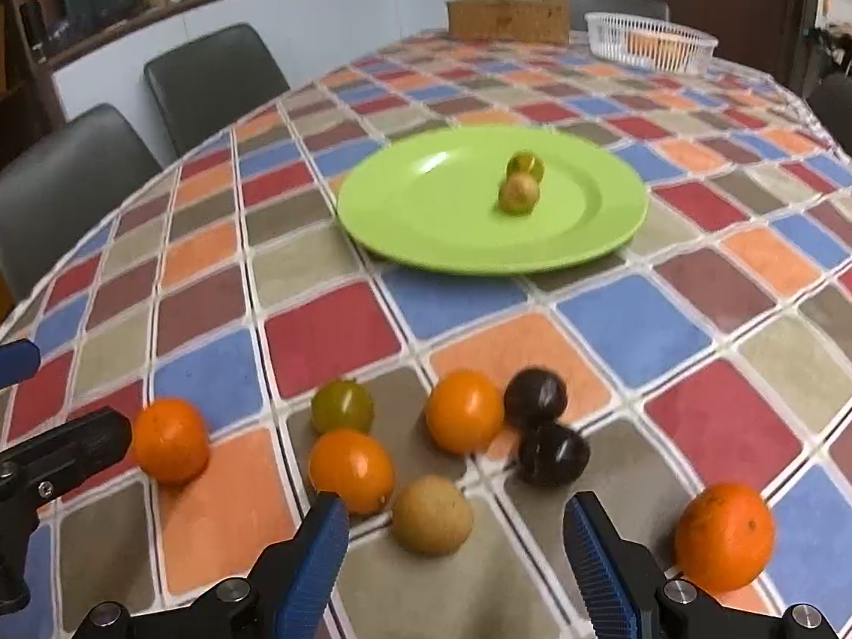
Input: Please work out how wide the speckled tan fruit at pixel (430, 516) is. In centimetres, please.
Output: 2.9 cm
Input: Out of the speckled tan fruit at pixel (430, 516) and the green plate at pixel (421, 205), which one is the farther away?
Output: the green plate
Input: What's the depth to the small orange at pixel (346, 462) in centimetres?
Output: 16.6 cm
